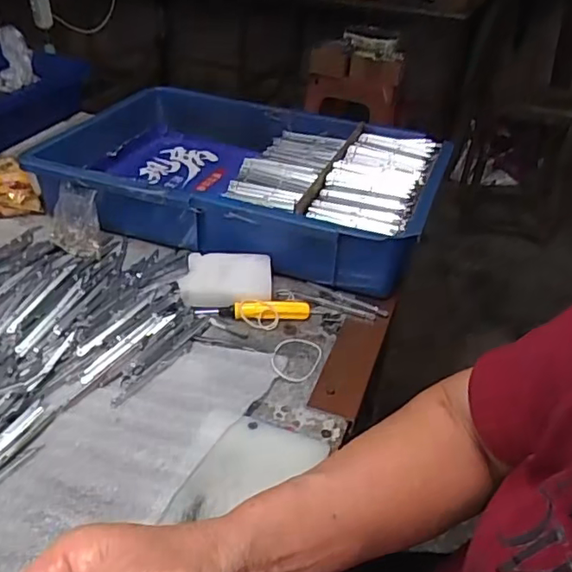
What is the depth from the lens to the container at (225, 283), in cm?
55.6
